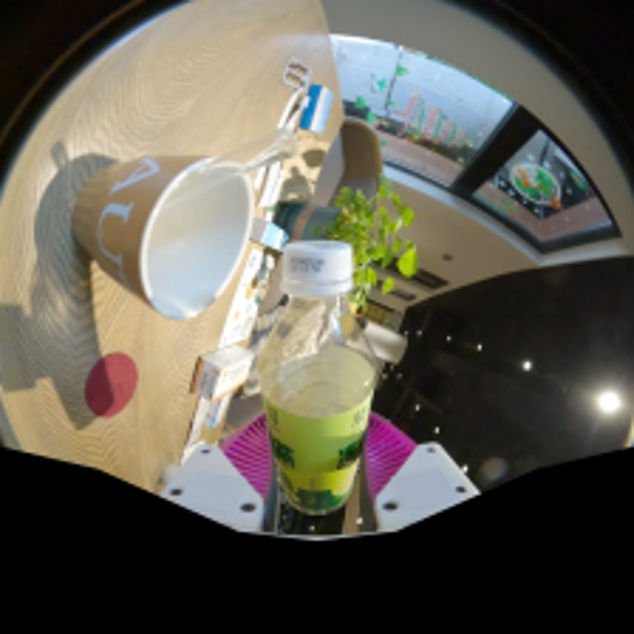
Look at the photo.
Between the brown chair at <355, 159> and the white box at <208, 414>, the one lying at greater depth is the brown chair.
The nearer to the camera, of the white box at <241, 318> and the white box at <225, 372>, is the white box at <225, 372>.
